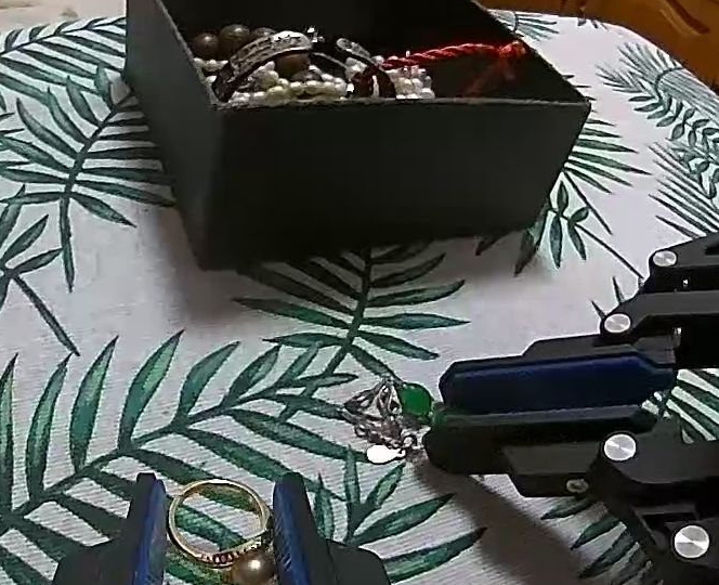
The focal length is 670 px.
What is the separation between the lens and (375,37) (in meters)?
0.29

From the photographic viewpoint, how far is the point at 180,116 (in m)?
0.18

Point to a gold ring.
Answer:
(220,527)

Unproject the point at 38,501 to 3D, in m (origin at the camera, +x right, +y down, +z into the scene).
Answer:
(-0.071, 0.047, 0.132)

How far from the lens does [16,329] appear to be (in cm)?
16.0

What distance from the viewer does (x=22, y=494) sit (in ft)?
0.43

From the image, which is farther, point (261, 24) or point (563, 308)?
point (261, 24)

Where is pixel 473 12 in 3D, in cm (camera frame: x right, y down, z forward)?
(5.0, -11.1, 24.9)

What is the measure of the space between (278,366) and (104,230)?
2.79 inches

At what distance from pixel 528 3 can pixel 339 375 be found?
1586 millimetres

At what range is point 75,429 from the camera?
14.6 cm

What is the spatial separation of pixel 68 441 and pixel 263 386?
0.05 m

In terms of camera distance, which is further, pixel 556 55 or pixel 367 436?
pixel 556 55

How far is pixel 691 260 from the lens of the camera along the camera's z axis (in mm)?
168

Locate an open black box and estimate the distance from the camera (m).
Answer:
[396,178], 0.193 m

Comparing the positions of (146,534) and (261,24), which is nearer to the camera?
(146,534)

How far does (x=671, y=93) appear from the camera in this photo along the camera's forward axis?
15.88 inches

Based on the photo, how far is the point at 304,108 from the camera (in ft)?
0.53

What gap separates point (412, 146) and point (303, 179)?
0.107 ft
